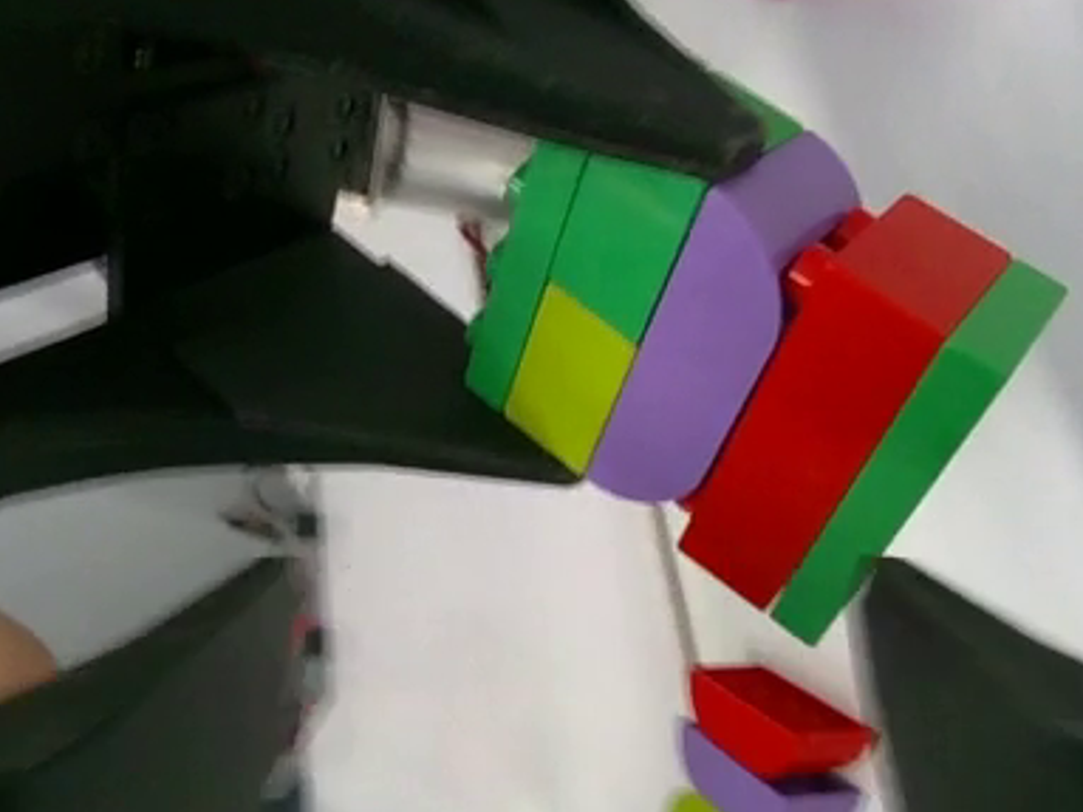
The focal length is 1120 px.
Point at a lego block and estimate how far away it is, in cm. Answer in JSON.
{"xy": [711, 338], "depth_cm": 16.7}
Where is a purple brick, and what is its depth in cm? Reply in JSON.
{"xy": [818, 799], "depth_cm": 34.2}
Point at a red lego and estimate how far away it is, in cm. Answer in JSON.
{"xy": [776, 728], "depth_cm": 34.5}
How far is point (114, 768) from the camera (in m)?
0.092
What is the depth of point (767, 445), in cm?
17.1
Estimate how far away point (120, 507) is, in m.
1.574
